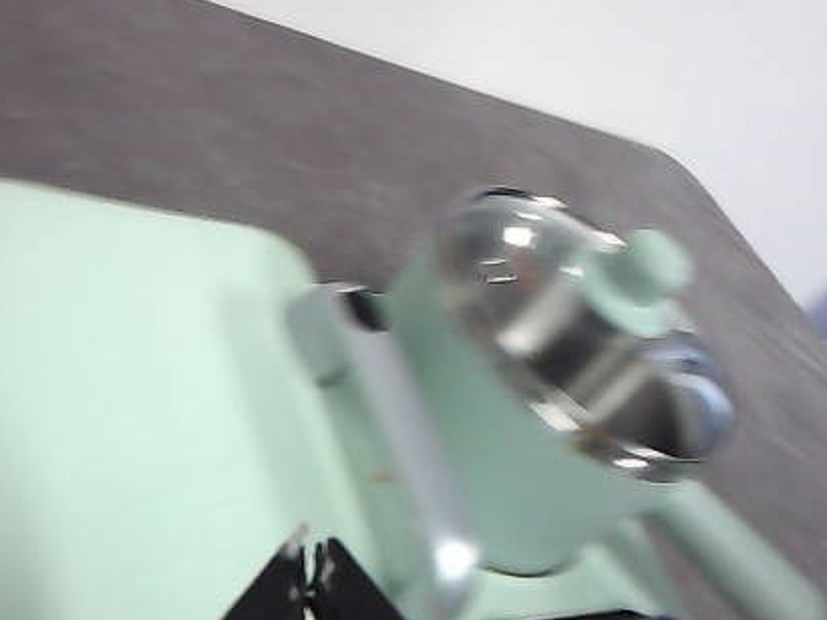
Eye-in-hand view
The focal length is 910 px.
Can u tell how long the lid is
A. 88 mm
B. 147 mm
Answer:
B
